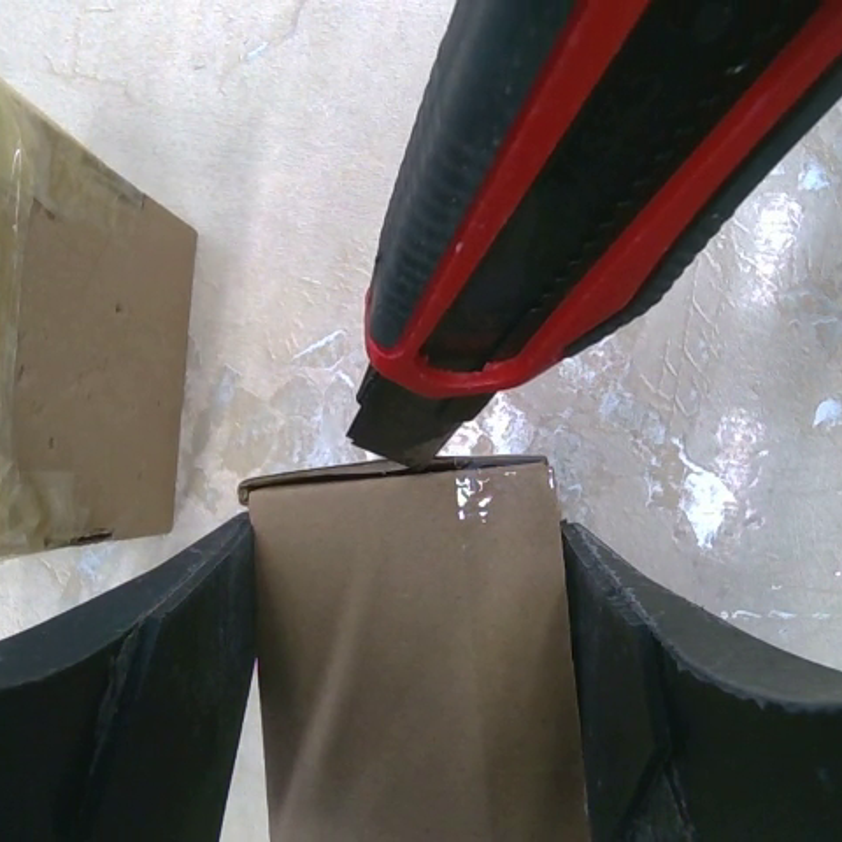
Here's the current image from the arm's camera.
Which way must you shift to be aligned with the cardboard box at pixel (37, 276): left or right? Answer: left
Say the depth of the cardboard box at pixel (37, 276). No need to be exact. Answer: 0.17 m
